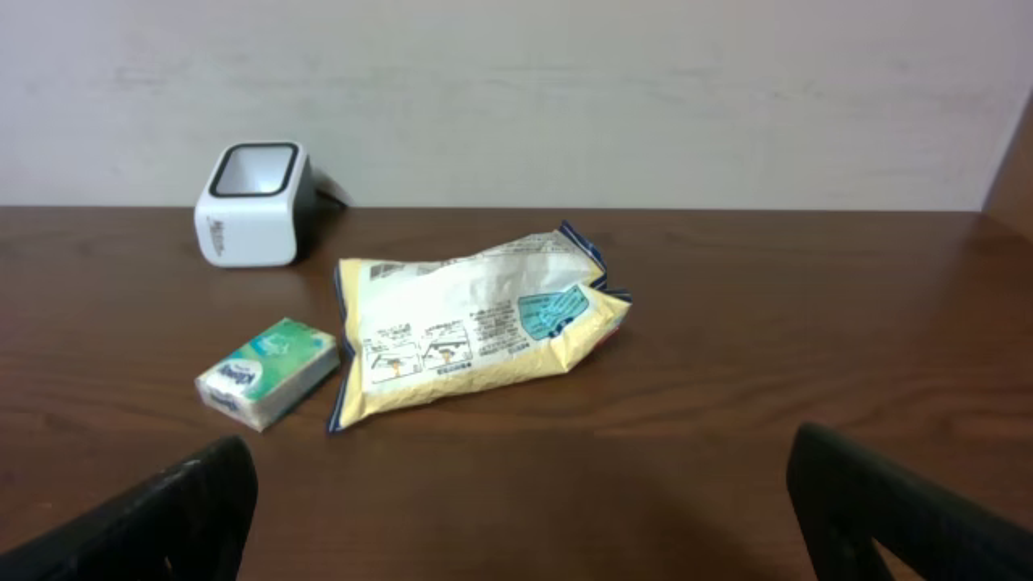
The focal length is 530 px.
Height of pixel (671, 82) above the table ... 13.7 cm
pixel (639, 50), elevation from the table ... 16.7 cm
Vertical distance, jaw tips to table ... 16.0 cm
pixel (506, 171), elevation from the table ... 4.3 cm
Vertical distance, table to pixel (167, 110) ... 11.1 cm
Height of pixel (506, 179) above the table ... 3.3 cm
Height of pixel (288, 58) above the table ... 16.1 cm
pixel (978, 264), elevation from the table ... 0.0 cm
